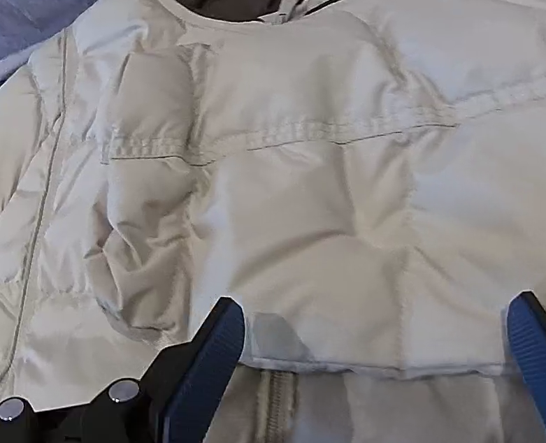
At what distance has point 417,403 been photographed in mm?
120

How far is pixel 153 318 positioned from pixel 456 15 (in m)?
0.18

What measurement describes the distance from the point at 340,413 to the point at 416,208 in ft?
0.24

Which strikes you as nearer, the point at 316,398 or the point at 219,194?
the point at 316,398

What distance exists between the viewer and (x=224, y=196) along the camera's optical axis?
0.531 ft

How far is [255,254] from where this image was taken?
145mm

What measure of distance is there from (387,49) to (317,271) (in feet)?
0.34

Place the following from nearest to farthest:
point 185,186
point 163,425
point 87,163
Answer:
point 163,425
point 185,186
point 87,163

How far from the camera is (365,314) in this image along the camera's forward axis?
13.1 centimetres

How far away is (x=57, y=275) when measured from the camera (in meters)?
0.22

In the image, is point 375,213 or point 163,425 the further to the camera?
point 375,213

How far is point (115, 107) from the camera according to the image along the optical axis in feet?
0.61

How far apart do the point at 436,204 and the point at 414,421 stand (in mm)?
72

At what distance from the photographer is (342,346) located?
0.428 feet

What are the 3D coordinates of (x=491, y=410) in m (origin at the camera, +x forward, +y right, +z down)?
(0.107, 0.062, 0.059)

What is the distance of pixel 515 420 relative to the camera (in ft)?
0.33

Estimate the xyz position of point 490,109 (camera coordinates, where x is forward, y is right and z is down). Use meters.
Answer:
(0.135, 0.076, -0.040)

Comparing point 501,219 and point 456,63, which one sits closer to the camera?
point 501,219

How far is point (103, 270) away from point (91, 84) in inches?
6.53

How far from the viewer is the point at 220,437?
5.65 inches

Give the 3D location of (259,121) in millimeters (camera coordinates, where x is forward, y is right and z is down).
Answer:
(174, -6, -41)

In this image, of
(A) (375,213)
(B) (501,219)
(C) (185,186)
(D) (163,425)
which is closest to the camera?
(D) (163,425)

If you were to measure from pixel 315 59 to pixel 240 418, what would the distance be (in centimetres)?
15.1
